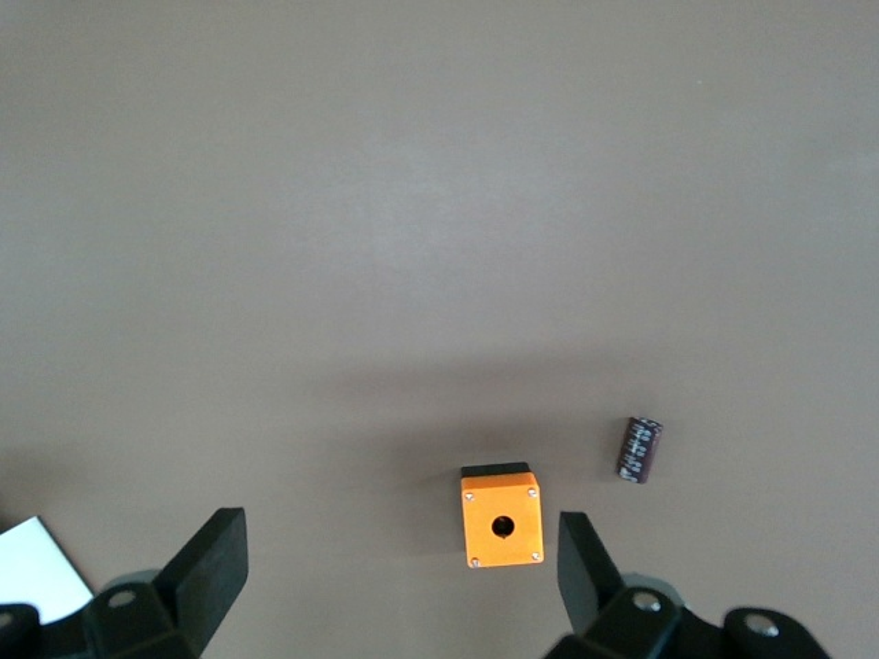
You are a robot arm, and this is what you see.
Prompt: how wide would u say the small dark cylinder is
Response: 3.1 centimetres

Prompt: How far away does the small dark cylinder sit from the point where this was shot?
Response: 52.9 centimetres

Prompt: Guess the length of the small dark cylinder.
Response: 6.4 centimetres

